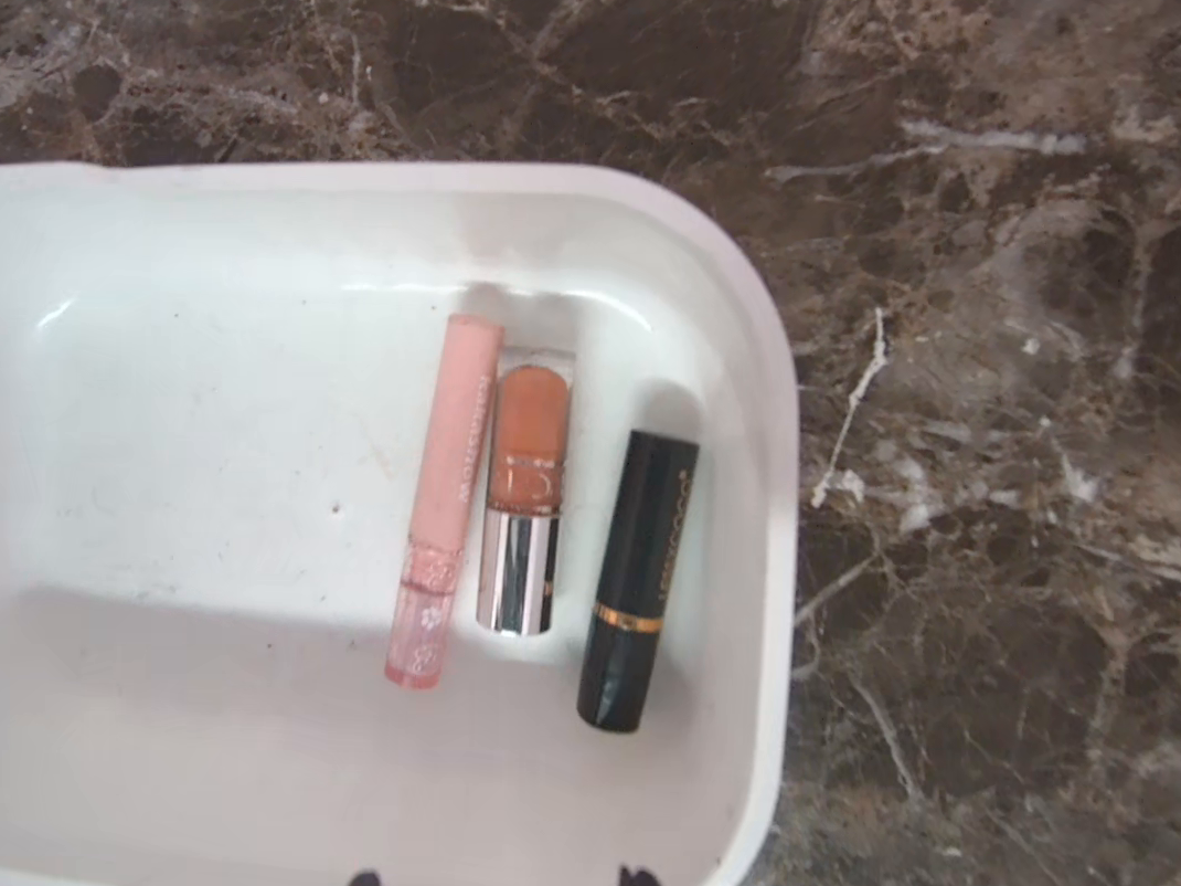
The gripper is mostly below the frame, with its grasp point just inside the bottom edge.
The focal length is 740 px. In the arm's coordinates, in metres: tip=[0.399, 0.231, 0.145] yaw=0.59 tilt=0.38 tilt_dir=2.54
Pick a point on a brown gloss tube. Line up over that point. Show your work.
Brown gloss tube: pixel (522, 508)
Where the gripper would land: (561, 572)
Gap right in the picture: about -0.011 m
Gap up in the picture: about 0.017 m
Picture right, in the arm's axes = (cos(yaw), sin(yaw)) = (cos(0.59), sin(0.59)) = (0.831, 0.556)
Picture up, in the arm's axes = (-sin(yaw), cos(yaw)) = (-0.556, 0.831)
Move = gap right * picture right + gap up * picture up = -0.011 * (0.831, 0.556) + 0.017 * (-0.556, 0.831) = (-0.019, 0.008) m
Goal = tip + move = (0.399, 0.231) + (-0.019, 0.008) = (0.380, 0.239) m
Length of the move = sqrt((-0.019)^2 + 0.008^2) = 0.021 m
Lined up before moving (within 0.02 m)? 0.021 >= 0.02, so no
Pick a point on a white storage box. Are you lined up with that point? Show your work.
White storage box: pixel (110, 379)
Where the gripper would land: (561, 572)
Gap right in the picture: about -0.148 m
Gap up in the picture: about 0.046 m
Picture right, in the arm's axes = (cos(yaw), sin(yaw)) = (cos(0.59), sin(0.59)) = (0.831, 0.556)
Picture up, in the arm's axes = (-sin(yaw), cos(yaw)) = (-0.556, 0.831)
Move = gap right * picture right + gap up * picture up = -0.148 * (0.831, 0.556) + 0.046 * (-0.556, 0.831) = (-0.149, -0.044) m
Goal = tip + move = (0.399, 0.231) + (-0.149, -0.044) = (0.250, 0.187) m
Length of the move = sqrt((-0.149)^2 + (-0.044)^2) = 0.155 m
Lined up (within 0.02 m)? 0.155 >= 0.02, so no
